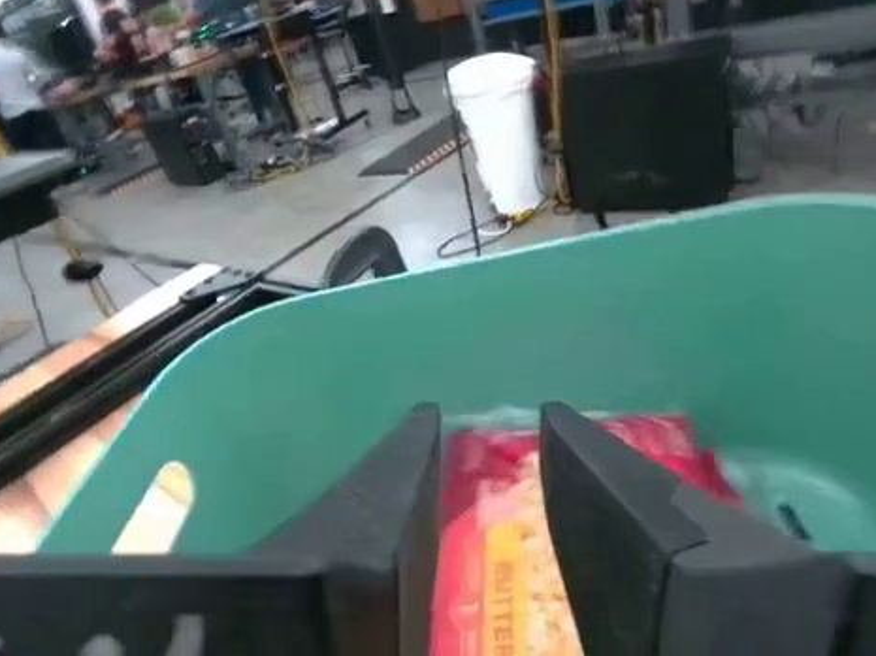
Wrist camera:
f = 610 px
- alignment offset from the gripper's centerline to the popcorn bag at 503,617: Right 1.0cm / down 10.0cm
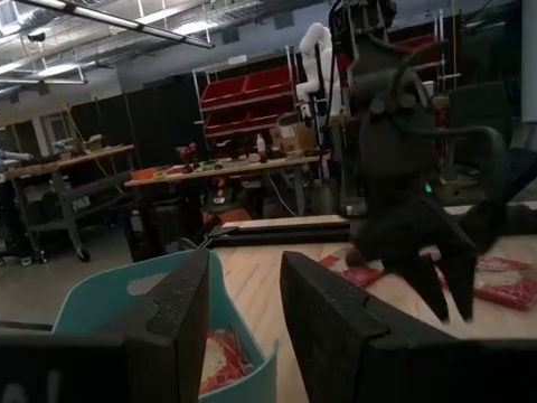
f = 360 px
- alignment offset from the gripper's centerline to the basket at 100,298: Left 15.7cm / down 20.6cm
